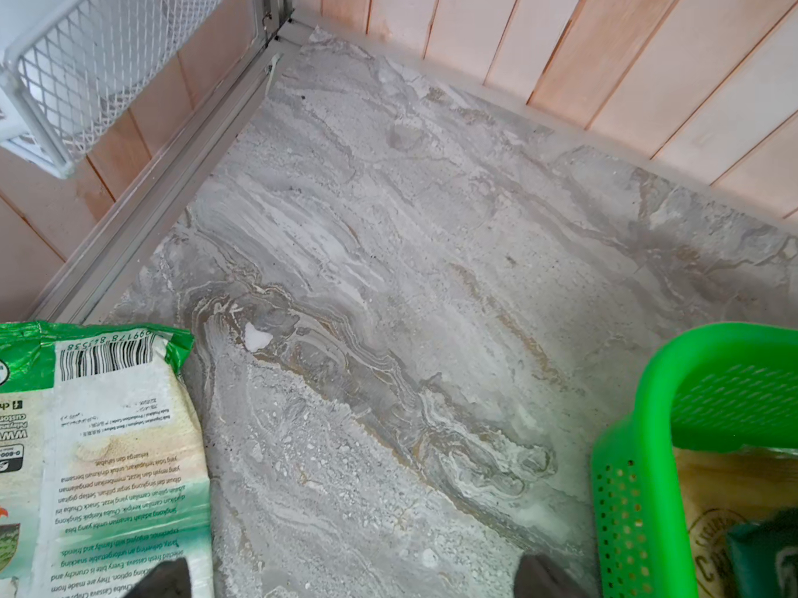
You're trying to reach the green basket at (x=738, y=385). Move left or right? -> right
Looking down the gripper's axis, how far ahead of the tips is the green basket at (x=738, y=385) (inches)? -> 5.1
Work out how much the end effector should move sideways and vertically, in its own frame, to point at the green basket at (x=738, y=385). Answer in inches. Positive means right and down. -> 8.7, 1.2
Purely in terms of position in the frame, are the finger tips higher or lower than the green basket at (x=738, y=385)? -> lower
